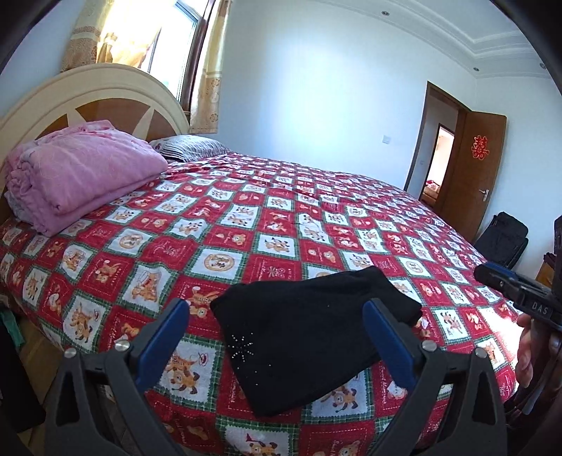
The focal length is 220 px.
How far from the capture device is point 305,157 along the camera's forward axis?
2.333 m

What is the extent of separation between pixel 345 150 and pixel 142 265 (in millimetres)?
2452

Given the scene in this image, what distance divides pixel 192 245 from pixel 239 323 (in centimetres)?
19.9

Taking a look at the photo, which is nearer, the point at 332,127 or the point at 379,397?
the point at 379,397

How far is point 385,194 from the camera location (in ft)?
4.040

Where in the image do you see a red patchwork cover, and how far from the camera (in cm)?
(281, 218), 58.2 cm

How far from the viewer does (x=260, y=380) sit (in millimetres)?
193

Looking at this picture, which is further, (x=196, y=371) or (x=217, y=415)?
(x=196, y=371)

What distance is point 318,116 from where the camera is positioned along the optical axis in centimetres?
209.4

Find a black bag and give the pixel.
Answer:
(502, 239)

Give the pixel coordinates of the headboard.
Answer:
[88, 91]

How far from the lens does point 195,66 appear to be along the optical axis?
4.379 feet

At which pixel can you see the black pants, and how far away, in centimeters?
(309,337), 24.4 centimeters

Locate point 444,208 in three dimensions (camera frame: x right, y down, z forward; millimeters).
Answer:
(2461, -437, 2365)

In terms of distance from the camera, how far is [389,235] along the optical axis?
611 millimetres

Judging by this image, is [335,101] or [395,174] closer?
[335,101]

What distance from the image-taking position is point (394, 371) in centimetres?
7.0

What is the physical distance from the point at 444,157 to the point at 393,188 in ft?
12.192

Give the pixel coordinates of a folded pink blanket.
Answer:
(77, 172)

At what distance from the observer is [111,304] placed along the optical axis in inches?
9.33

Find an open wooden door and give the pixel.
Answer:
(481, 168)

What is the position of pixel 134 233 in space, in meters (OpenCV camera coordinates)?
(-0.286, -0.012, 0.373)

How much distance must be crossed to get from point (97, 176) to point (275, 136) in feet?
7.063
